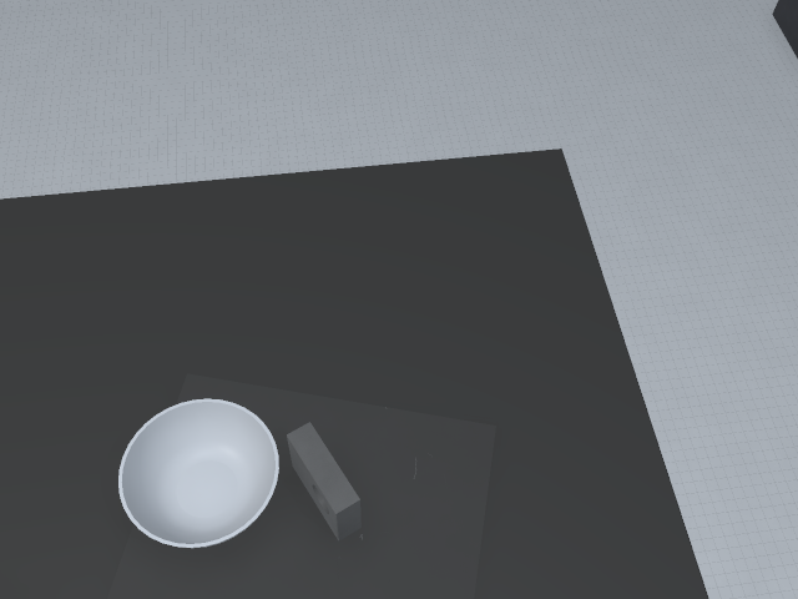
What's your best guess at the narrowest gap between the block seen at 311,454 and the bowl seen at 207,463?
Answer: 0.4 inches.
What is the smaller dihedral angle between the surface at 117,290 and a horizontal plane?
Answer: 0°.
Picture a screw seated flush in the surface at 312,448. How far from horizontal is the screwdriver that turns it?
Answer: 90°.
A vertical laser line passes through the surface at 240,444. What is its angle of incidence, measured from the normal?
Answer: 45°.
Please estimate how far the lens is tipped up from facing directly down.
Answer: 34°.
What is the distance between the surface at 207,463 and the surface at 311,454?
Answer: 4.6 inches.
